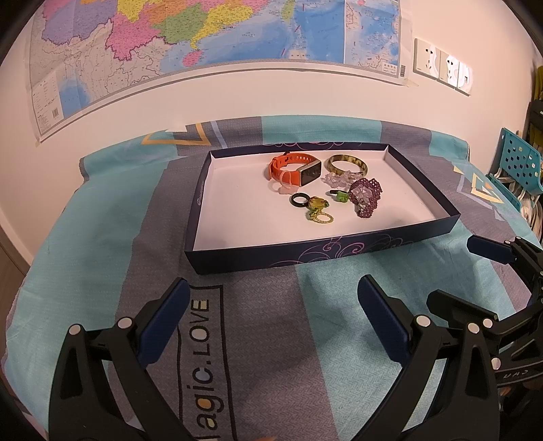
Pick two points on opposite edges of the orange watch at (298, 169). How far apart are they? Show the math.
True size: about 6.9 cm
Edges: (268, 169), (321, 169)
Size in pixels = 321 - 268 = 53 px
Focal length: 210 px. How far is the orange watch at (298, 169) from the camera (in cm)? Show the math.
Distance from the camera = focal length * true size / size in pixels = 210 * 6.9 / 53 = 27.3 cm
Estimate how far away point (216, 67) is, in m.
0.287
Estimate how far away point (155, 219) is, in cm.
22.2
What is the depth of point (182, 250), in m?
0.189
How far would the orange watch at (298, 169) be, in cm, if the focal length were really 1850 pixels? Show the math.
Distance from the camera = focal length * true size / size in pixels = 1850 * 6.9 / 53 = 240.8 cm
